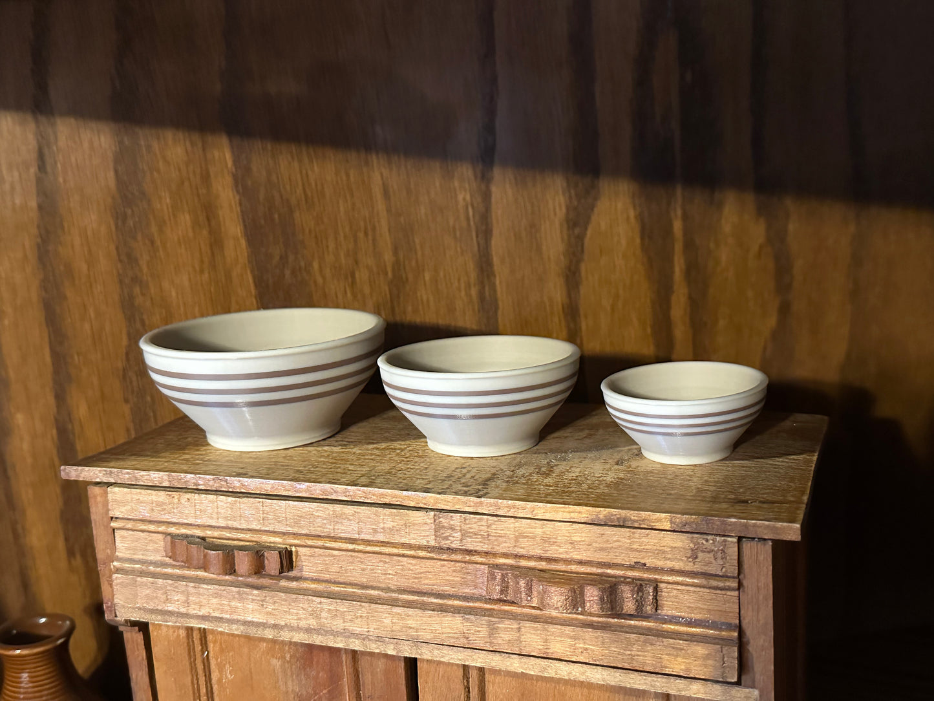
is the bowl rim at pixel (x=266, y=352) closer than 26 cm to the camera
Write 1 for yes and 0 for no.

1

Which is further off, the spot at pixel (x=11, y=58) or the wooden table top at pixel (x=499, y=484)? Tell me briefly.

The more distant is the spot at pixel (x=11, y=58).

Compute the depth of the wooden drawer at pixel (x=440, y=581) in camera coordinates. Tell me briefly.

Close to 15.5 cm.

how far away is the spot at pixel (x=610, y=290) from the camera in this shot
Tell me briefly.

I'd estimate 18.6 cm.

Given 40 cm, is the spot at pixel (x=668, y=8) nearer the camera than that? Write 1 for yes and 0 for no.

1

